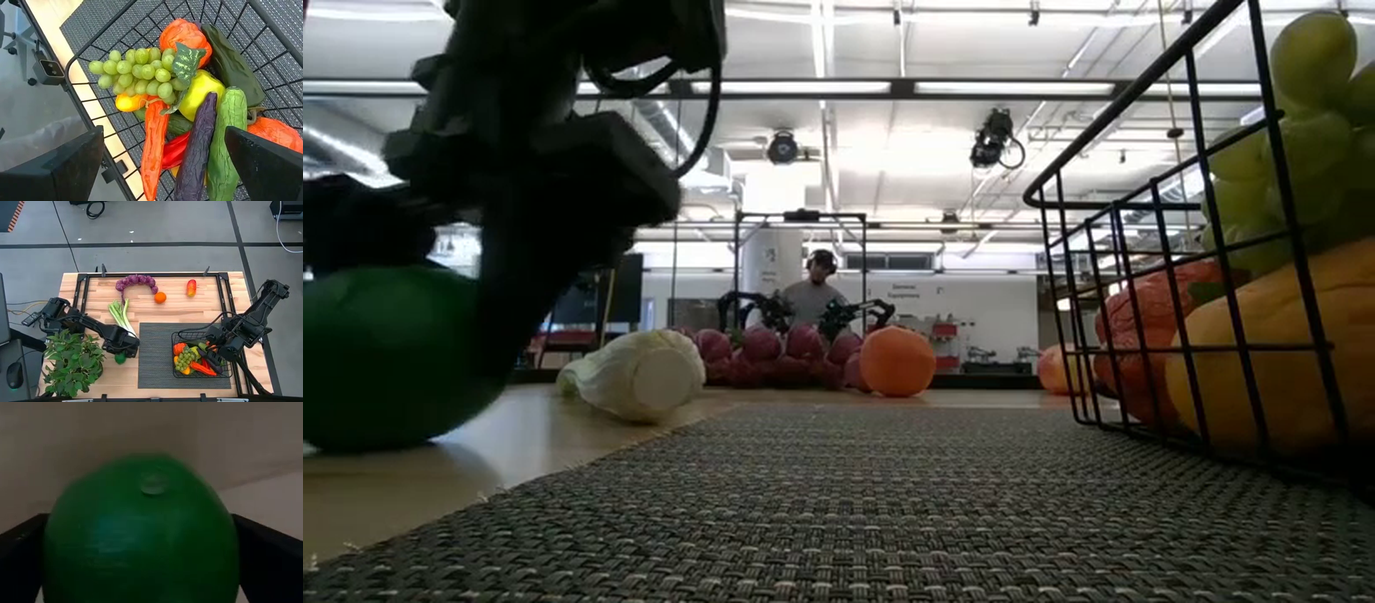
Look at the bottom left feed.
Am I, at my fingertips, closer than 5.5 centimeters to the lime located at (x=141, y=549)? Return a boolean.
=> true
